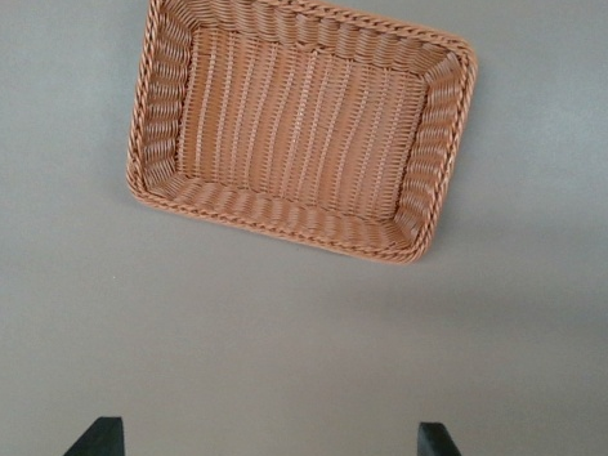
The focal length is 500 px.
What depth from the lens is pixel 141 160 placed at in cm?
55.2

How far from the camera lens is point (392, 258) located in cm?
55.8

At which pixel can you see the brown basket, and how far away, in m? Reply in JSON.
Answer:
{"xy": [151, 114], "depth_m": 0.555}

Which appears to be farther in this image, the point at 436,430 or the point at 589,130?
the point at 589,130

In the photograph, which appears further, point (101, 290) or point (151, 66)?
point (101, 290)

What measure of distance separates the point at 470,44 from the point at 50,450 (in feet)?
2.481

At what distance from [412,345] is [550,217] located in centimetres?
23.1

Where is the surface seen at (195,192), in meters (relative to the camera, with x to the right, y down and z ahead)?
(-0.127, -0.041, 0.586)

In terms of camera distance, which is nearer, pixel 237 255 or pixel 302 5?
pixel 302 5

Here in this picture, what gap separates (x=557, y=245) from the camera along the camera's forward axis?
1.999 feet

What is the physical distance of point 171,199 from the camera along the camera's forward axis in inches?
22.20

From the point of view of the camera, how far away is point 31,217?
624 mm

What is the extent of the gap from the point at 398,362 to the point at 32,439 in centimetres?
51.6

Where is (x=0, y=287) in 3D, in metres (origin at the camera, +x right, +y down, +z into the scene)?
(-0.394, 0.078, 0.639)

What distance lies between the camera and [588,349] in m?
0.628

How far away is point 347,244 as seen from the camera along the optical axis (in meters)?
0.560

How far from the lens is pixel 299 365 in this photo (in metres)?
0.643

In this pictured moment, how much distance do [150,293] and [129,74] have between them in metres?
0.266
